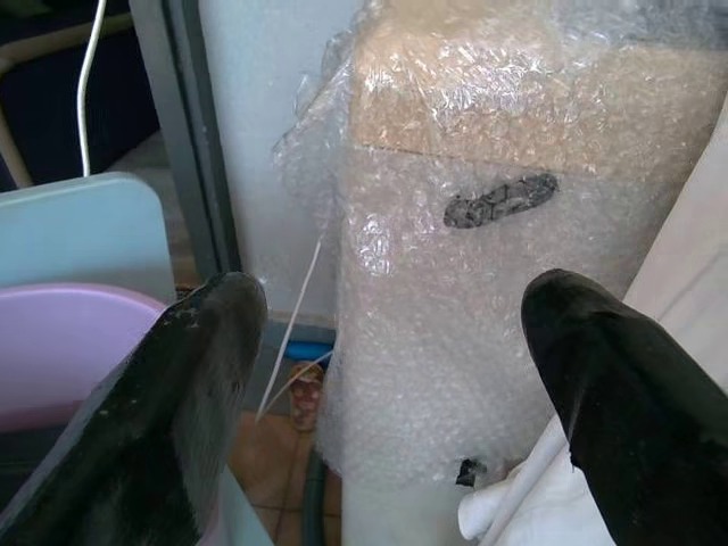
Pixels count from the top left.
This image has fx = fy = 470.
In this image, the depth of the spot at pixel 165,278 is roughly 53.1 cm.
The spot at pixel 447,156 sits 22.2 cm from the camera.
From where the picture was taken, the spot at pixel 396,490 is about 38.3 cm away.
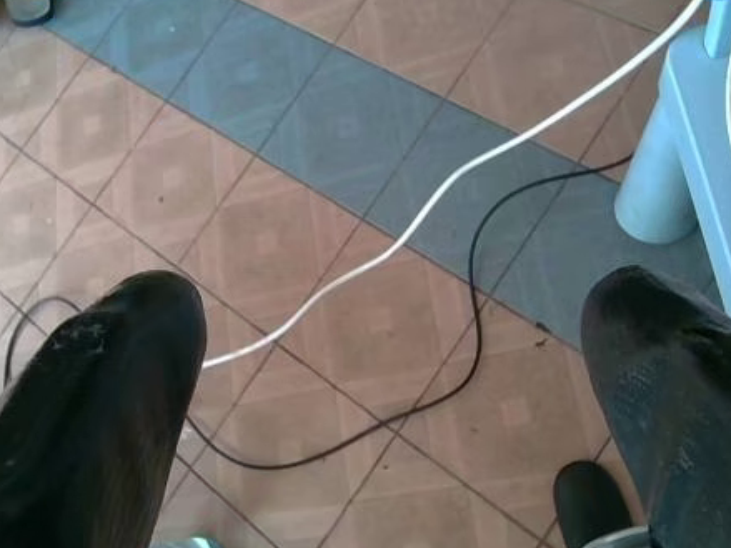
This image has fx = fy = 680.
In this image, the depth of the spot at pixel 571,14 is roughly 87.9 cm.
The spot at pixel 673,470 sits 7.6 cm from the camera.
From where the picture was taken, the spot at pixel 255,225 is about 93.4 cm away.
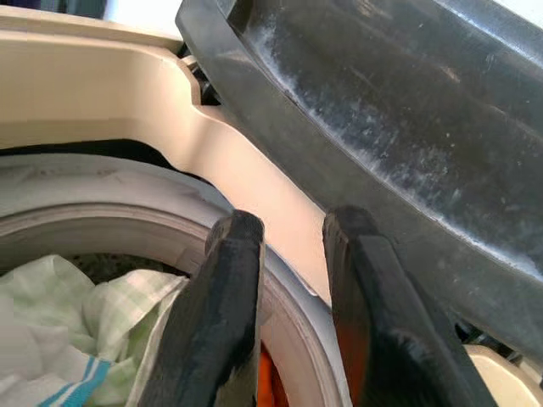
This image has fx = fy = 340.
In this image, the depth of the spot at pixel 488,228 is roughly 24.2 cm.
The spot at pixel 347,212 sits 9.4 cm from the camera.
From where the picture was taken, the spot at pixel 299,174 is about 28.3 cm away.
